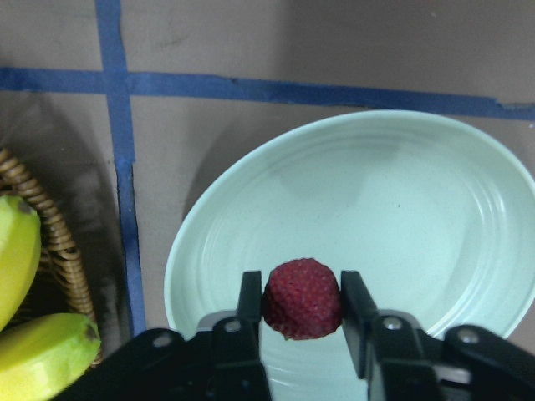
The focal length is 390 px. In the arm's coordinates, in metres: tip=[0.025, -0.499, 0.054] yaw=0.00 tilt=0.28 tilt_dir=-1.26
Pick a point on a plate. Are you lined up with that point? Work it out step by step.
Plate: pixel (410, 200)
Spot straight below the gripper: (302, 294)
Gap right in the picture ≈ 0.062 m
Gap up in the picture ≈ 0.015 m
Picture right, in the arm's axes = (cos(yaw), sin(yaw)) = (cos(0.00), sin(0.00)) = (1.000, 0.000)
Picture up, in the arm's axes = (-sin(yaw), cos(yaw)) = (0.000, 1.000)
Move = gap right × picture right + gap up × picture up = 0.062 × (1.000, 0.000) + 0.015 × (0.000, 1.000) = (0.062, 0.015) m
New position = tip + move = (0.025, -0.499) + (0.062, 0.015) = (0.087, -0.484) m
Length of the move = √(0.062² + 0.015²) = 0.064 m
Lined up (within 0.02 m)? 0.064 ≥ 0.02, so no
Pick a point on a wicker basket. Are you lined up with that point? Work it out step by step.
Wicker basket: pixel (60, 288)
Spot straight below the gripper: (302, 294)
Gap right in the picture ≈ -0.108 m
Gap up in the picture ≈ -0.009 m
Picture right, in the arm's axes = (cos(yaw), sin(yaw)) = (cos(0.00), sin(0.00)) = (1.000, 0.000)
Picture up, in the arm's axes = (-sin(yaw), cos(yaw)) = (0.000, 1.000)
Move = gap right × picture right + gap up × picture up = -0.108 × (1.000, 0.000) + (-0.009) × (0.000, 1.000) = (-0.108, -0.009) m
New position = tip + move = (0.025, -0.499) + (-0.108, -0.009) = (-0.083, -0.508) m
Length of the move = √((-0.108)² + (-0.009)²) = 0.108 m
Lined up (within 0.02 m)? 0.108 ≥ 0.02, so no
